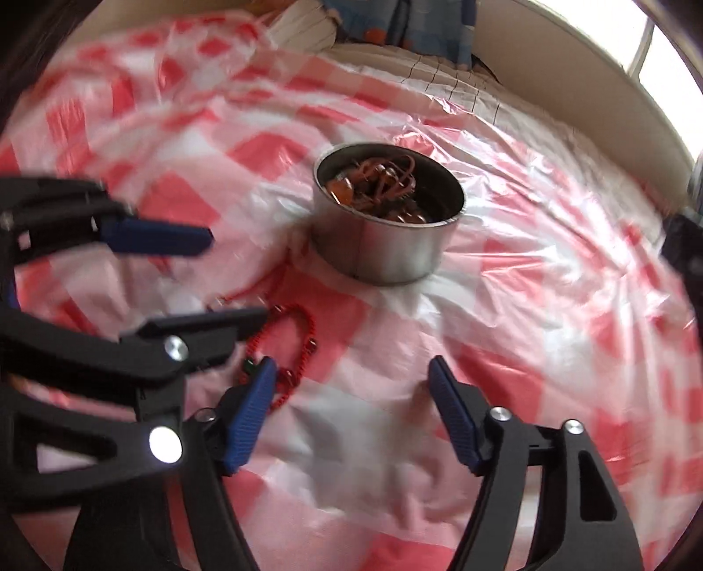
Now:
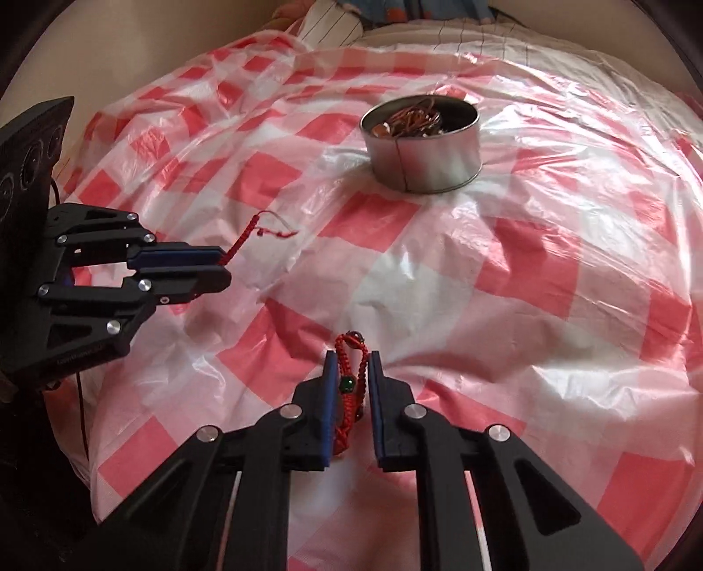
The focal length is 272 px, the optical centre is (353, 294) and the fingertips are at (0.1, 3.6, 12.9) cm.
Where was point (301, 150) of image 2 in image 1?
[226, 181]
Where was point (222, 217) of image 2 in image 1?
[112, 262]
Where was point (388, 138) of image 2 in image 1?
[349, 208]
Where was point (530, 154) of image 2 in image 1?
[497, 247]
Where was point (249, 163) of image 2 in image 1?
[158, 187]
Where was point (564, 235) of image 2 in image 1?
[533, 377]
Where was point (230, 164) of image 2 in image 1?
[136, 179]
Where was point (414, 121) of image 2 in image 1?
[387, 188]
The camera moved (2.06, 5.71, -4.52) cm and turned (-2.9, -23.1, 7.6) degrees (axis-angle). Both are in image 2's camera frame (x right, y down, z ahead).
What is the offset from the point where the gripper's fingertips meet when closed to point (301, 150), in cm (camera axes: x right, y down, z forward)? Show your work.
Same point in image 1: (226, 181)
Lens distortion: too large to triangulate
Depth ≈ 23.0 cm
Right of the camera ≈ -4.9 cm
Down from the camera ≈ -13.8 cm
From the fingertips = (right, down, depth) - fingertips = (-4.9, -13.8, 23.0) - (0.1, 3.6, 12.9) = (-5.0, -17.4, 10.1) cm
Between the fingers? no
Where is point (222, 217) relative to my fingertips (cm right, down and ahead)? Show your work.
Same point in image 1: (112, 262)
Lens distortion: too large to triangulate
Depth ≈ 21.0 cm
Right of the camera ≈ -11.4 cm
Down from the camera ≈ -6.8 cm
From the fingertips = (right, down, depth) - fingertips = (-11.4, -6.8, 21.0) - (0.1, 3.6, 12.9) = (-11.5, -10.4, 8.1) cm
Between the fingers? no
